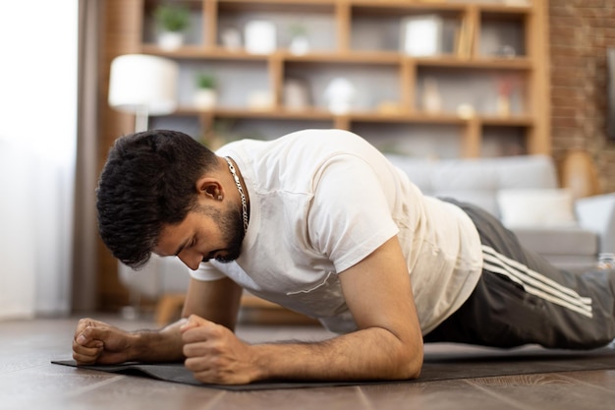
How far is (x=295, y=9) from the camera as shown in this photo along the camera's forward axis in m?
5.28

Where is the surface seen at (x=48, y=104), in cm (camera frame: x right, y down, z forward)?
(-147, -57, 418)

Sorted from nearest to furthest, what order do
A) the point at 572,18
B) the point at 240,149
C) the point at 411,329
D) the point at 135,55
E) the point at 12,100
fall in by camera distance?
the point at 411,329
the point at 240,149
the point at 12,100
the point at 135,55
the point at 572,18

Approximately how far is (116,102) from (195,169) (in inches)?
128

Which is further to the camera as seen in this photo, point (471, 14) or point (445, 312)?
point (471, 14)

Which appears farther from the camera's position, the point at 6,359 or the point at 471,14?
the point at 471,14

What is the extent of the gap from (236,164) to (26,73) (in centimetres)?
292

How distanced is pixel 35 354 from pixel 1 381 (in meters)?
0.55

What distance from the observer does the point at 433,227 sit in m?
1.59

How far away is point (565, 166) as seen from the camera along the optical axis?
4949mm

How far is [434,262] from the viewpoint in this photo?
1.56 metres

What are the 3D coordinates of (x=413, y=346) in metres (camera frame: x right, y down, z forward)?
(0.18, 0.24, 1.23)

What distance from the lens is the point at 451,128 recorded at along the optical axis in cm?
536

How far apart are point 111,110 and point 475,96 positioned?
8.54ft

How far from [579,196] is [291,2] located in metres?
2.34

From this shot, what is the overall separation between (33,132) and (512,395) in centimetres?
346

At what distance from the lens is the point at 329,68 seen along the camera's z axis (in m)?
5.32

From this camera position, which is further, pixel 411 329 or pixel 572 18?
pixel 572 18

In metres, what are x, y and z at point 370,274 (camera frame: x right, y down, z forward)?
(0.10, 0.12, 1.22)

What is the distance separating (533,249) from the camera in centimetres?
361

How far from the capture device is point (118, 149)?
1257 mm

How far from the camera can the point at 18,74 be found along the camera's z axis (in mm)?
3848

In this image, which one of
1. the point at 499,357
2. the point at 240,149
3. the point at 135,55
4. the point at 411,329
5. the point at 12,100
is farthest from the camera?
the point at 135,55
